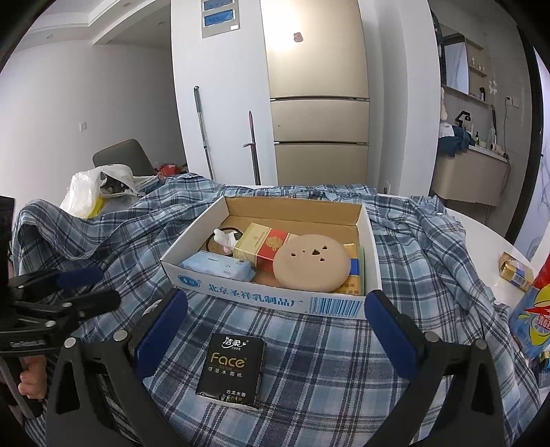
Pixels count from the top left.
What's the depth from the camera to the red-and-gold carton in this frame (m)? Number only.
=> 0.251
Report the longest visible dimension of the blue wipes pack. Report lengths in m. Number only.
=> 0.083
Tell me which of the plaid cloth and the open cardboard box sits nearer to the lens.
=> plaid cloth
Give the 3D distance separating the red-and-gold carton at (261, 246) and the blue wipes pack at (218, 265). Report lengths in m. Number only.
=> 0.056
